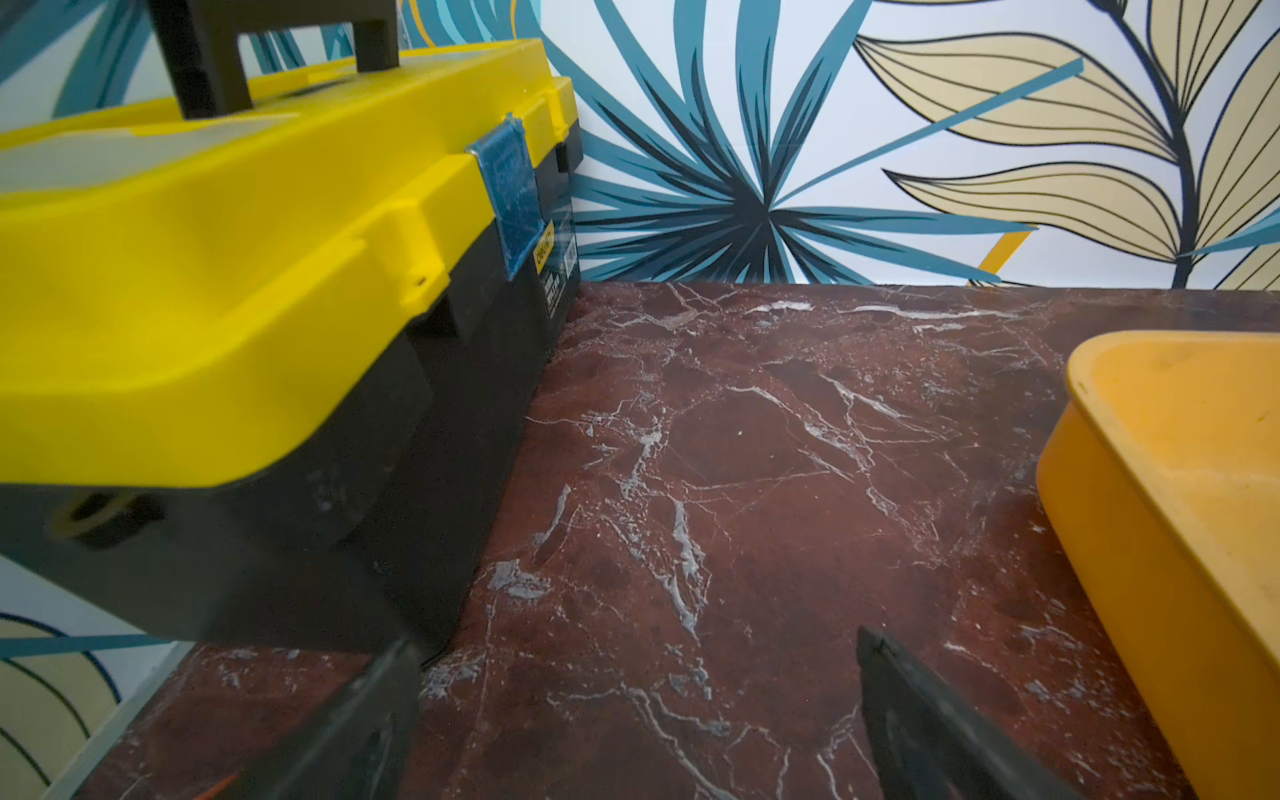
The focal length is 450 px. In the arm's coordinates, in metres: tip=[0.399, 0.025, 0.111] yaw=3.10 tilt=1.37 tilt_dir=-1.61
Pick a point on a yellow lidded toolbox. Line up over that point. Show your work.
Yellow lidded toolbox: at (241, 277)
Spot straight below the gripper: (648, 788)
Offset right in the picture: about -0.087 m
Offset up in the picture: about 0.051 m
Picture right, in the arm's axes = (cos(yaw), sin(yaw)) = (cos(3.10), sin(3.10)) = (-0.999, 0.042)
Picture up, in the arm's axes = (-sin(yaw), cos(yaw)) = (-0.042, -0.999)
Move = offset right * picture right + offset up * picture up = -0.087 * (-0.999, 0.042) + 0.051 * (-0.042, -0.999) = (0.085, -0.055) m
Goal = tip + move = (0.399, 0.025) + (0.085, -0.055) = (0.484, -0.030) m
Length of the move = sqrt(0.085^2 + (-0.055)^2) = 0.101 m
Lined up before moving (within 0.02 m)? 0.101 >= 0.02, so no
